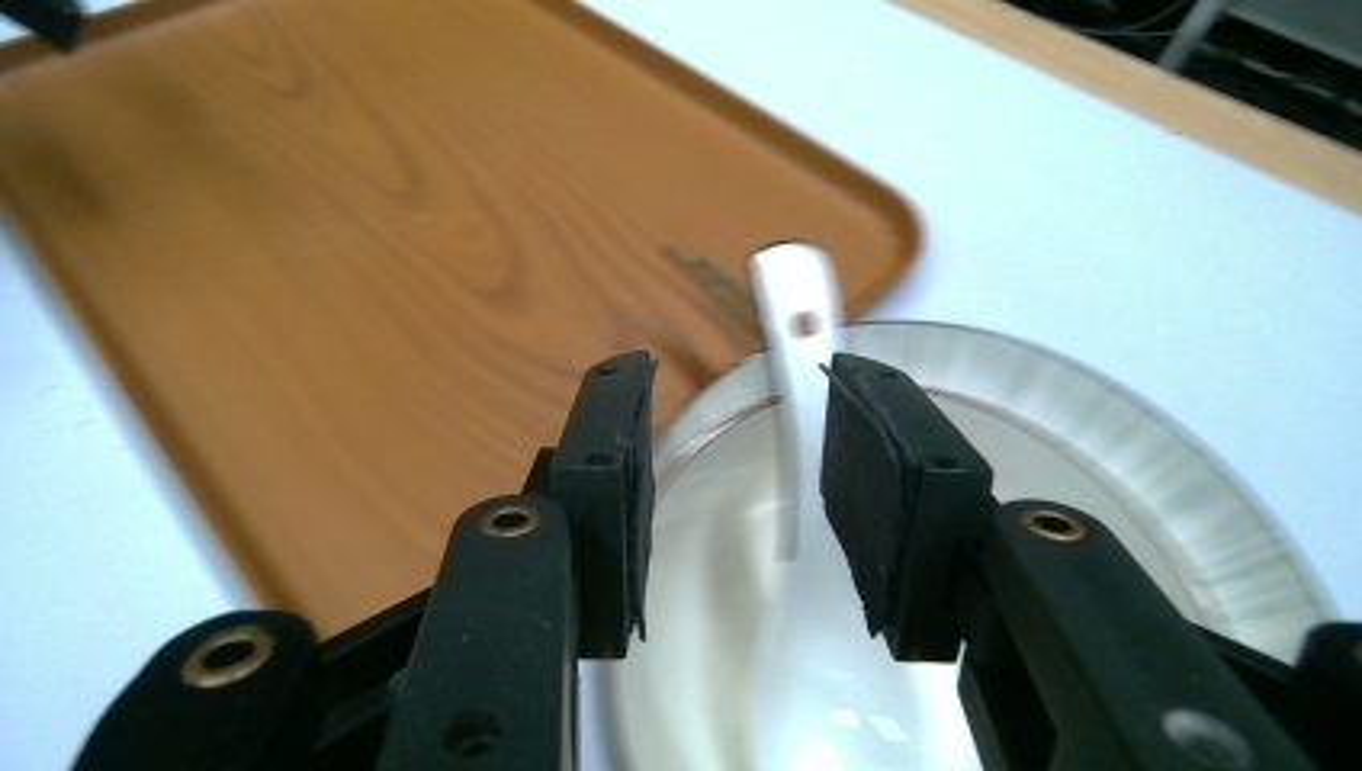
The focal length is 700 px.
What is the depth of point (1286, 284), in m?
0.289
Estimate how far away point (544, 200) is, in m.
0.295
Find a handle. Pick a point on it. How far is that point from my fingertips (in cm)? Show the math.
Where the fingertips would meet: at (735, 425), depth ≈ 11.2 cm
Handle: at (791, 303), depth ≈ 15.3 cm
Ahead = object depth - fingertip depth = 15.3 - 11.2 = 4.1 cm
Right of the fingertips ≈ 1.6 cm
Down from the fingertips ≈ -2.4 cm
Distance = √(ahead² + right² + down²) = √(4.1² + 1.6² + (-2.4)²) = 5.0 cm
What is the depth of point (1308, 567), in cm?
21.5
